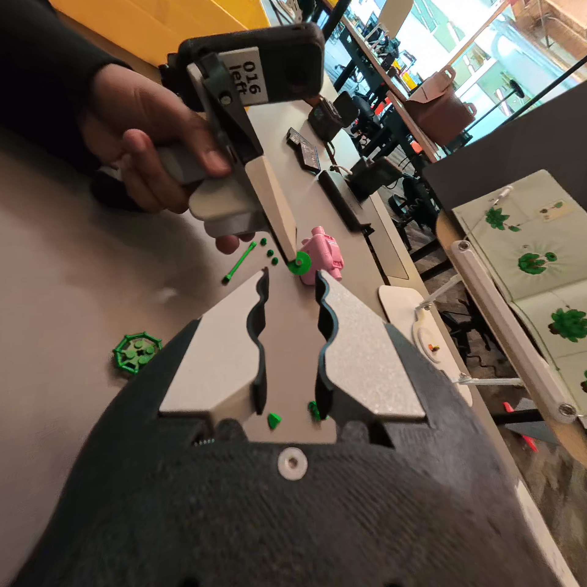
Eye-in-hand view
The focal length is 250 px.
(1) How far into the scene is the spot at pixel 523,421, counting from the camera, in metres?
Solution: 1.449 m
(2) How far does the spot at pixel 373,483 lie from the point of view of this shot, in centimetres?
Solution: 4.7 cm
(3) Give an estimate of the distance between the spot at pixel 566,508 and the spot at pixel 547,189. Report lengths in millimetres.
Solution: 3372 mm
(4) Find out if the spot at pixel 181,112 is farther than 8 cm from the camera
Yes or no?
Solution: Yes
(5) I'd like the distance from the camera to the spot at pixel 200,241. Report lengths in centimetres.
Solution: 24.6 cm
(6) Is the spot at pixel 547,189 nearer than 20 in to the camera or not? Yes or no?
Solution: Yes
